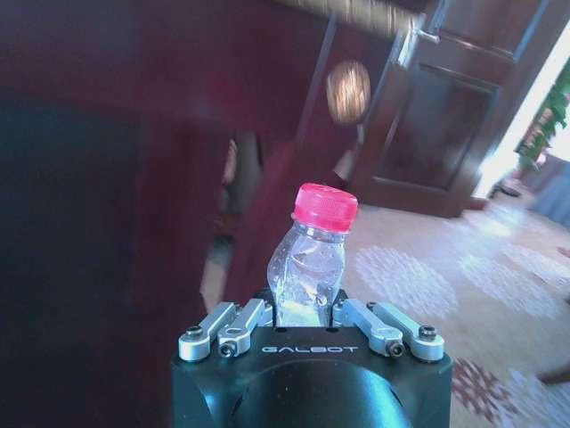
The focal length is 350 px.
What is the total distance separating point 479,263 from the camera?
1.785 m

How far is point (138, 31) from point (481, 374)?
1.276 metres

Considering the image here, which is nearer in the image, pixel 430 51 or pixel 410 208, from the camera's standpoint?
pixel 430 51

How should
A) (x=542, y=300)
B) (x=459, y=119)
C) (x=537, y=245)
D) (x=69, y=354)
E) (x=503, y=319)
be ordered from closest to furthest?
(x=69, y=354) → (x=503, y=319) → (x=542, y=300) → (x=459, y=119) → (x=537, y=245)

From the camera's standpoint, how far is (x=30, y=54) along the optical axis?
0.222m

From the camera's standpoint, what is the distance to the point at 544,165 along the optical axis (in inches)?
135.56

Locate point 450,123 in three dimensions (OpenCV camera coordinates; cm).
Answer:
(93.0, -51.1, 190.8)

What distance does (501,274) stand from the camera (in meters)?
1.752

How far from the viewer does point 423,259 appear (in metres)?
1.653

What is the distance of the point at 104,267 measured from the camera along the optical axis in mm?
777

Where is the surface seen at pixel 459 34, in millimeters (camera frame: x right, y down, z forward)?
(867, -887, 1683)

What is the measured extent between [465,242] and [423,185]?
39.9cm

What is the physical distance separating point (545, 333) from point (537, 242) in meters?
1.170

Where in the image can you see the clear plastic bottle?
(309,262)

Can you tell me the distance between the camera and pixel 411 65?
1.721 meters

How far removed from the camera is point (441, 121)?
189.3 centimetres

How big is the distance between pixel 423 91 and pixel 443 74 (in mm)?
121
